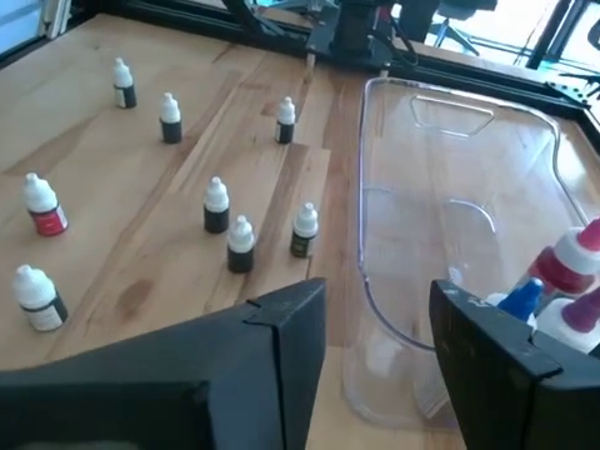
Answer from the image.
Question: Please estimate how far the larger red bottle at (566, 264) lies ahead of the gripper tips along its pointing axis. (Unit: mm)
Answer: 129

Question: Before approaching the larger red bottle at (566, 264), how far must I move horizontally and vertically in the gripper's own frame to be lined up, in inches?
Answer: right 4.9, then down 2.1

